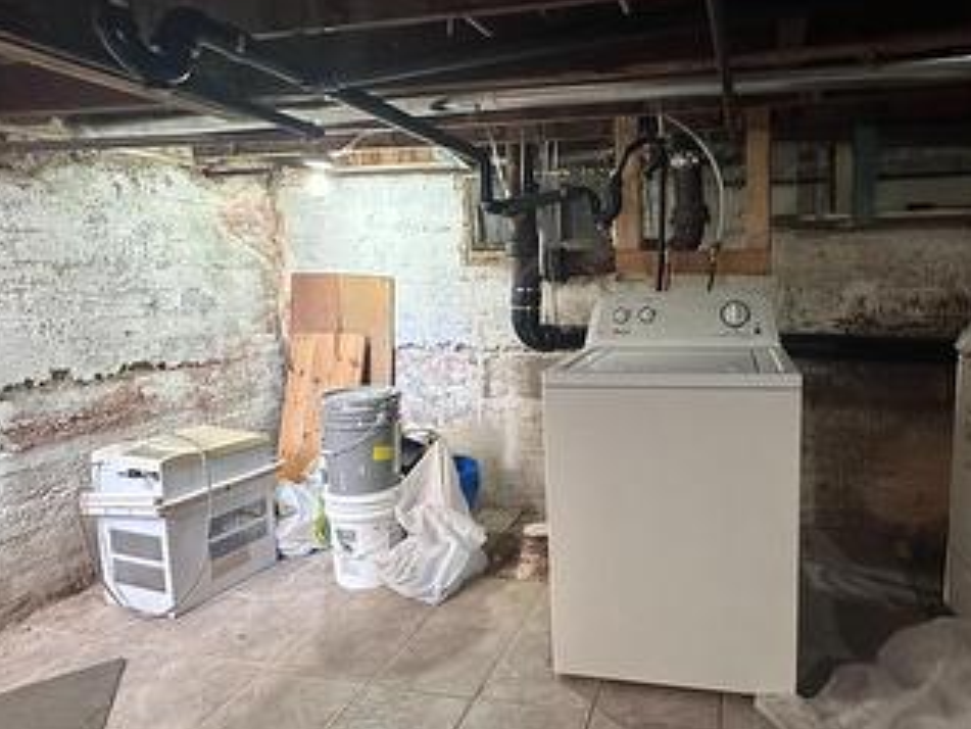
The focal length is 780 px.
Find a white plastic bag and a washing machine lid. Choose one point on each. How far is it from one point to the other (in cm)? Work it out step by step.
White plastic bag: pixel (963, 721), depth ≈ 181.1 cm
Washing machine lid: pixel (675, 366), depth ≈ 216.0 cm
Difference in the image plane ≈ 103.6 cm
Depth difference = 216.0 - 181.1 = 34.9 cm
Distance = √(difference in the image plane² + depth difference²) = √(103.6² + 34.9²) = 109.3 cm
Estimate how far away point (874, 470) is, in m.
2.88
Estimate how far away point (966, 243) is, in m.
2.75
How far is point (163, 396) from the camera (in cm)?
296.3
